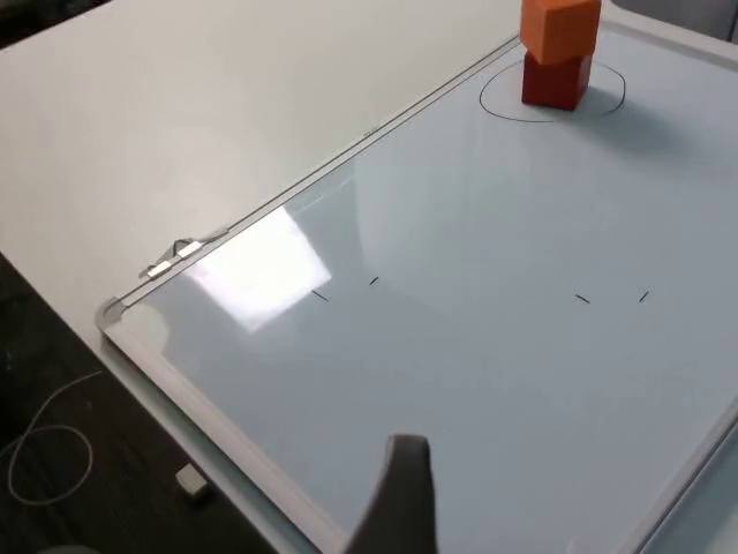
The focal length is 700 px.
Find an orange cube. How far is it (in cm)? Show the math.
Position in the image: (562, 29)
Edge pixels: (520, 32), (596, 32)
Span in pixels = 596 − 520 = 76 px
Real span ≈ 6.5 cm
Depth = focal length × real span / span in pixels = 700 × 6.5 / 76 = 59.9 cm
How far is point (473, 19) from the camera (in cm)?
79.7
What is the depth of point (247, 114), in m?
0.705
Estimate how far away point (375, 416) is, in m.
0.448
